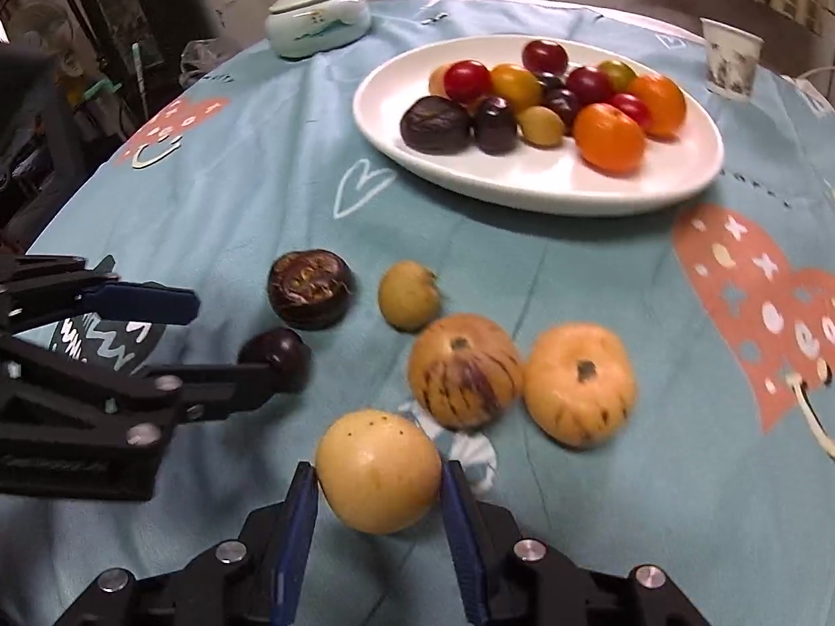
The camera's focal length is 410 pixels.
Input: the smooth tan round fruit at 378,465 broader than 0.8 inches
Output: yes
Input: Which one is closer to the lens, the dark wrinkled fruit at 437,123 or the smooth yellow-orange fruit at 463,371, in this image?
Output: the smooth yellow-orange fruit
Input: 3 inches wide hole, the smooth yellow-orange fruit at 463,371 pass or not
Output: yes
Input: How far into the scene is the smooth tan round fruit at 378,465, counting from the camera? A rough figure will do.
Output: roughly 4 inches
